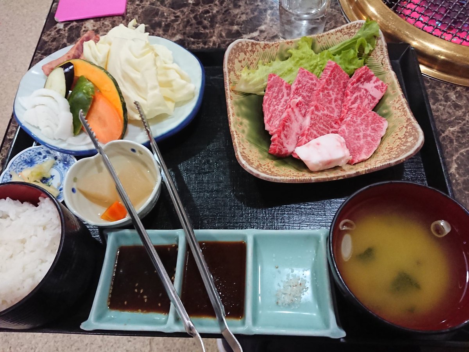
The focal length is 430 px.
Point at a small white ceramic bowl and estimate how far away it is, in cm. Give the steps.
Location: (98, 166)
Edge pixels: (67, 205), (153, 157)
Span in pixels = sqrt((153 - 67)^2 + (205 - 157)^2) = 98 px
Physical span: about 9.5 cm
Distance from the camera = focal length * physical span / span in pixels = 430 * 9.5 / 98 = 41.7 cm
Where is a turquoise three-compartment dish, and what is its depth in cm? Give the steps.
Location: (258, 285)
Edge pixels: (97, 289), (328, 281)
Span in pixels = sqrt((328 - 97)^2 + (289 - 281)^2) = 231 px
Physical span: about 20.3 cm
Distance from the camera = focal length * physical span / span in pixels = 430 * 20.3 / 231 = 37.8 cm
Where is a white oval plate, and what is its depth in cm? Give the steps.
Location: (133, 126)
Edge pixels: (14, 115), (203, 93)
Span in pixels = sqrt((203 - 14)^2 + (115 - 93)^2) = 190 px
Physical span: about 20.6 cm
Distance from the camera = focal length * physical span / span in pixels = 430 * 20.6 / 190 = 46.6 cm
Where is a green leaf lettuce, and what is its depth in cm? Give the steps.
Location: (312, 59)
Edge pixels: (233, 87), (378, 35)
Span in pixels = sqrt((378 - 233)^2 + (87 - 35)^2) = 154 px
Physical span: about 17.4 cm
Distance from the camera = focal length * physical span / span in pixels = 430 * 17.4 / 154 = 48.6 cm
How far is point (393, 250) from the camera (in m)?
0.348
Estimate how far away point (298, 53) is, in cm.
49.5
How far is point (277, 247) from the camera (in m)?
0.400
